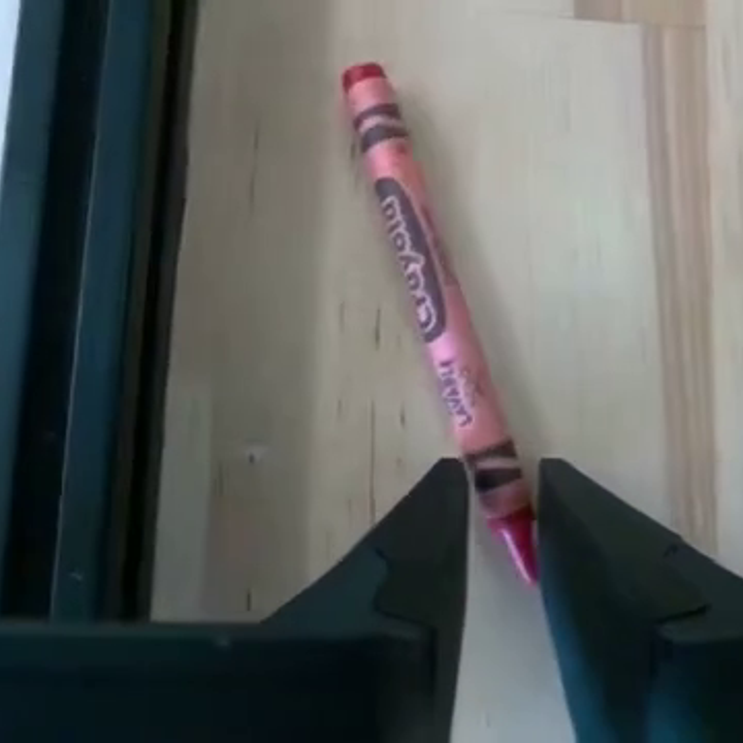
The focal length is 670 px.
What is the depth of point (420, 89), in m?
0.115
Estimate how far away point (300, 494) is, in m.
0.109
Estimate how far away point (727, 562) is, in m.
0.110
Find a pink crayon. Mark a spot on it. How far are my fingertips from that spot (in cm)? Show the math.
Where the fingertips would meet: pixel (507, 494), depth ~ 11.0 cm
Pink crayon: pixel (448, 333), depth ~ 10.6 cm
Forward = object depth - fingertip depth = 10.6 - 11.0 = -0.4 cm
Right of the fingertips ~ -1.0 cm
Down from the fingertips ~ -2.6 cm
Total distance = sqrt(forward**2 + right**2 + down**2) = sqrt((-0.4)**2 + (-1.0)**2 + (-2.6)**2) = 2.8 cm
